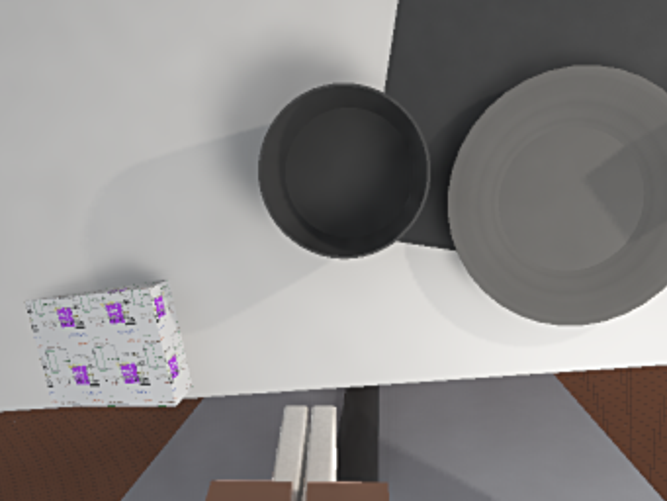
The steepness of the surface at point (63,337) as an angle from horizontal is 17°.
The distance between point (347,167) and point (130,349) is 26 cm.
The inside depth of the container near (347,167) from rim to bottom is 6 cm.
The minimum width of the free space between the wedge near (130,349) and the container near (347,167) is 13 cm.
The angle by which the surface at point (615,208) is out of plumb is 90°.
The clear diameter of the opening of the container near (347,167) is 13 cm.
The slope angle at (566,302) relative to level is 21°.
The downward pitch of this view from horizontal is 81°.
